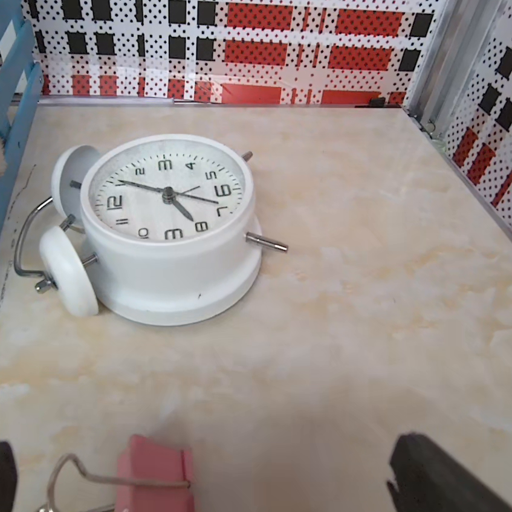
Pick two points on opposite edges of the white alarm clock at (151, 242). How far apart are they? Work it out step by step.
Real span ≈ 11.4 cm
Edges: (151, 136), (151, 324)
Span in the image = 324 - 136 = 188 px
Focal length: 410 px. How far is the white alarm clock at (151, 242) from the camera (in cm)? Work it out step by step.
Distance = focal length · real span / span in the image = 410 · 11.4 / 188 = 24.9 cm
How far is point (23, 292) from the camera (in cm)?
24.6
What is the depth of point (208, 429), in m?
0.193
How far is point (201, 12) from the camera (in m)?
0.402
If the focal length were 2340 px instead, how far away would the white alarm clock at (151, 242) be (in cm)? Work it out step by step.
Distance = focal length · real span / span in the image = 2340 · 11.4 / 188 = 141.9 cm
